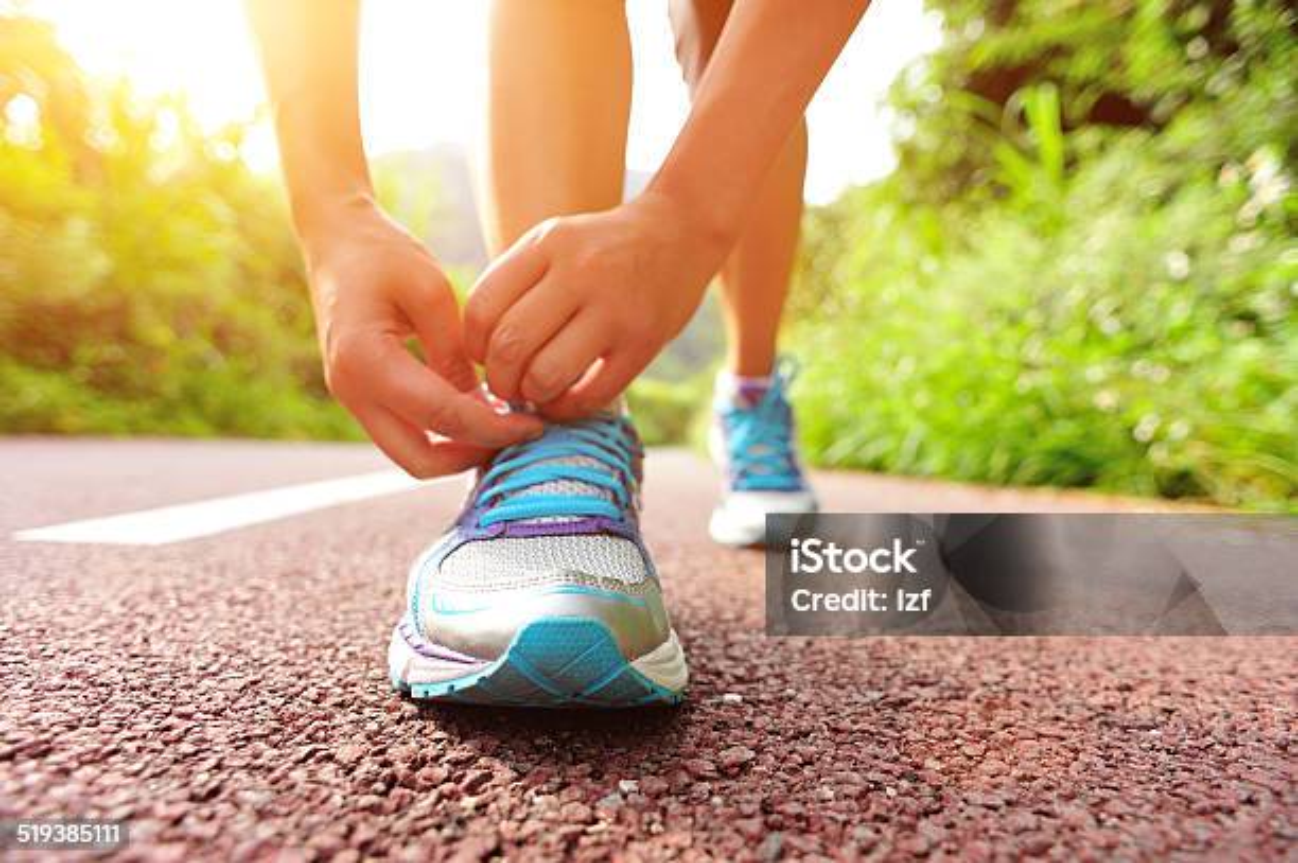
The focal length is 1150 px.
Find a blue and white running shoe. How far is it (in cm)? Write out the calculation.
Pixel: (544, 584)
Opposite edges: (476, 702), (633, 427)
Size in the image = √((633 - 476)² + (702 - 427)²) = 317 px
Real size ≈ 11.4 cm
Distance from the camera = focal length · real size / size in the image = 1150 · 11.4 / 317 = 41.4 cm
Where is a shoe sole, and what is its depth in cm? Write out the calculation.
Pixel: (554, 671)
Opposite edges: (391, 673), (683, 668)
Size in the image = √((683 - 391)² + (673 - 668)²) = 292 px
Real size ≈ 9.6 cm
Distance from the camera = focal length · real size / size in the image = 1150 · 9.6 / 292 = 37.8 cm
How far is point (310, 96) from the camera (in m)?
0.474
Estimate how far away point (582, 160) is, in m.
0.523
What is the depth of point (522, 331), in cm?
40.6
